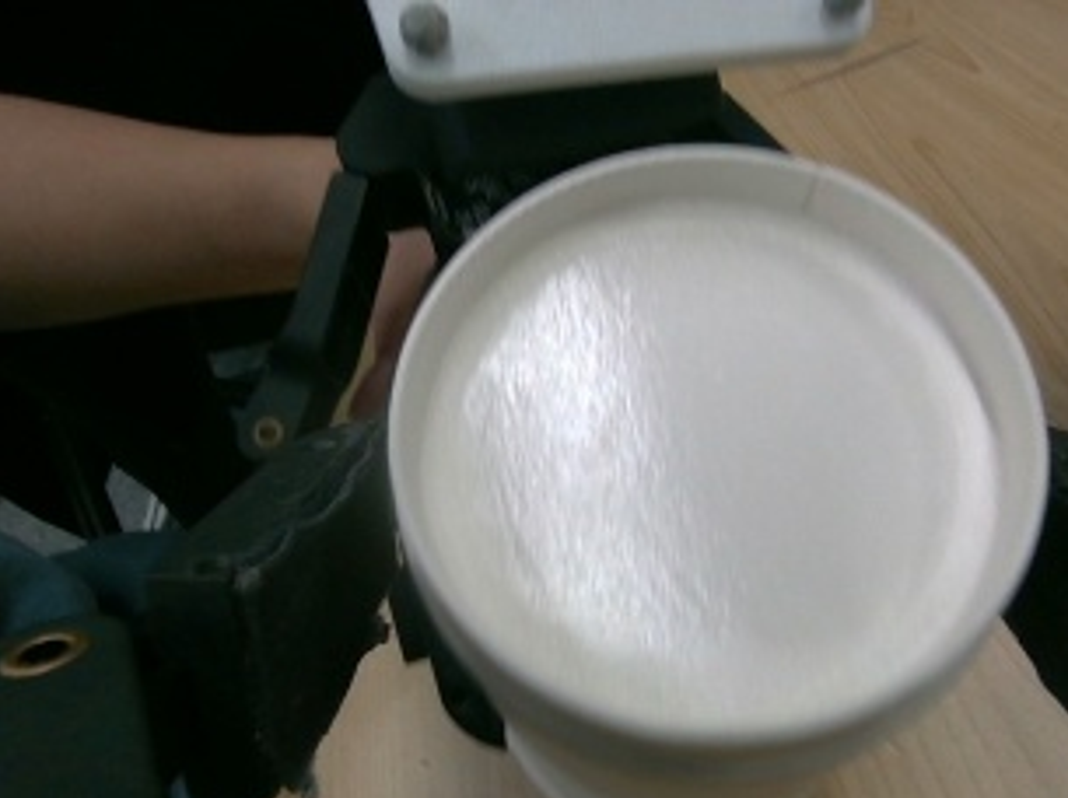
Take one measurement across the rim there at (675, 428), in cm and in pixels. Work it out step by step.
Physical span ≈ 7.0 cm
Opposite edges: (502, 215), (910, 718)
Apparent span = √((910 - 502)² + (718 - 215)²) = 648 px
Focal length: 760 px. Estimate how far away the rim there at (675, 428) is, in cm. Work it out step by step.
Distance = focal length · physical span / apparent span = 760 · 7.0 / 648 = 8.2 cm
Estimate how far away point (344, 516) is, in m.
0.077
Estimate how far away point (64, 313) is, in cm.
30.4
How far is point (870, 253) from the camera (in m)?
0.081
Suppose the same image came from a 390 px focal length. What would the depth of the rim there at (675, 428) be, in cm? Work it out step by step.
Distance = focal length · physical span / apparent span = 390 · 7.0 / 648 = 4.2 cm
